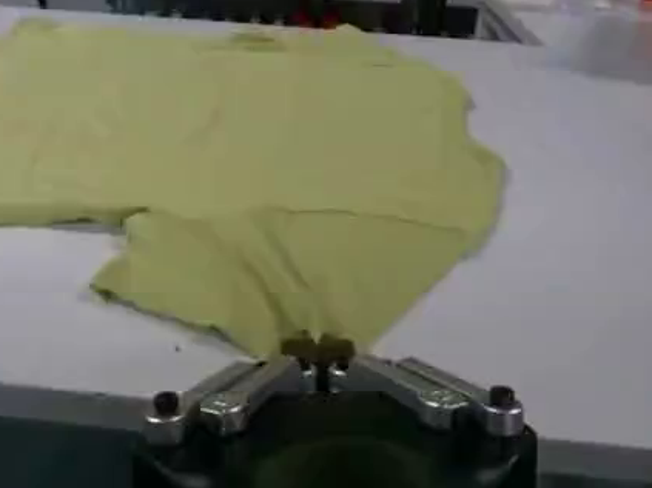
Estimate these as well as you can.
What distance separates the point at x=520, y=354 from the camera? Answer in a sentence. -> It's about 24.7 centimeters away.
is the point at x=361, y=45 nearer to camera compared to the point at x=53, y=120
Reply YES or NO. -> NO.
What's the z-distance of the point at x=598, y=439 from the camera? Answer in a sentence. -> It's about 21.5 centimeters away.
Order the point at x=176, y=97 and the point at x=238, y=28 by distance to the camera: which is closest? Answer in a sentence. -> It looks like the point at x=176, y=97 is nearer.
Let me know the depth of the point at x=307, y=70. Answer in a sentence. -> That's 51.8 centimeters.
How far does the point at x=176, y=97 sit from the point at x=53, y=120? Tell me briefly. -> roughly 10.4 centimeters
